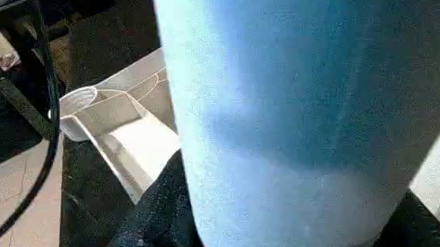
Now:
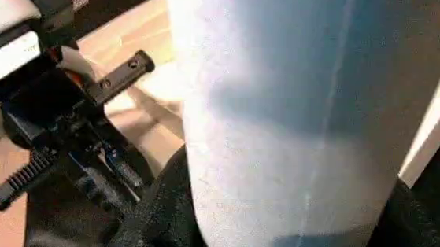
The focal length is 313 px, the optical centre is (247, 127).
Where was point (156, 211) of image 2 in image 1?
on the gripper
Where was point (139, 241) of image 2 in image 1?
on the gripper
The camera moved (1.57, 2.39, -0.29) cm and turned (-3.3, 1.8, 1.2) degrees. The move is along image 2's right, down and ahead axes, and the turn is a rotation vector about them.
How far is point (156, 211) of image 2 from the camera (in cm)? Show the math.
In image 1: it moves with the camera, so can't triangulate
Depth ~ 7.4 cm
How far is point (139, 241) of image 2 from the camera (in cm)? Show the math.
In image 1: it moves with the camera, so can't triangulate
Depth ~ 6.6 cm
